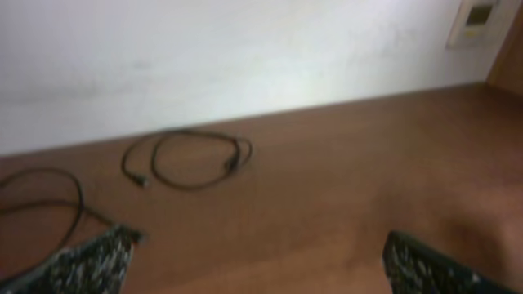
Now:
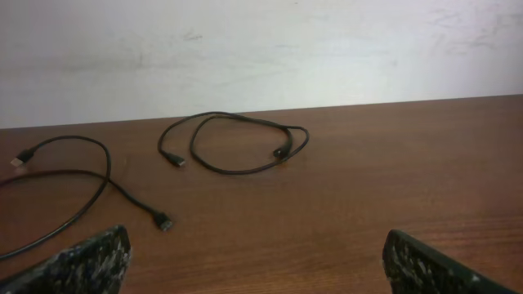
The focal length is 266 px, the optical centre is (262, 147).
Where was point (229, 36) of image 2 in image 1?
[175, 61]
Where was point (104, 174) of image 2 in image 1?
[77, 201]
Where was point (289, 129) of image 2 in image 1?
[237, 141]
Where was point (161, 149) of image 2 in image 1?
[125, 170]
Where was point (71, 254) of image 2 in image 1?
on the gripper
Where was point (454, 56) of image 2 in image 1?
[368, 64]
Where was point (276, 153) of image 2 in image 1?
[226, 166]
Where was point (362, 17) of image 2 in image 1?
[291, 38]
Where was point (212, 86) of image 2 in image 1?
[165, 105]
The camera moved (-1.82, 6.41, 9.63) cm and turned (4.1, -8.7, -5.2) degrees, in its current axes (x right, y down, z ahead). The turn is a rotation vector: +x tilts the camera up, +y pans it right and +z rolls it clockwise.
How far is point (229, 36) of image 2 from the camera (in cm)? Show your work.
In image 1: (175, 61)
Lens distortion: small
With the camera's turn undone = (175, 61) rotated by (-4.1, 8.7, 5.2) degrees = (226, 79)
Parallax in y = 79 - 36 = 43 px
Pixels from centre = 79 - 147 = -68 px
Depth = (focal length × move down - pixels from centre × move ahead) / parallax = (266 × 6.41 - (-68) × 9.63) / 43 = (1705.06 - (-654.84)) / 43 = 2359.9 / 43 = 54.9 cm
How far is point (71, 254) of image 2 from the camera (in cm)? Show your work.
In image 1: it moves with the camera, so can't triangulate
Estimated depth ≈ 6.9 cm
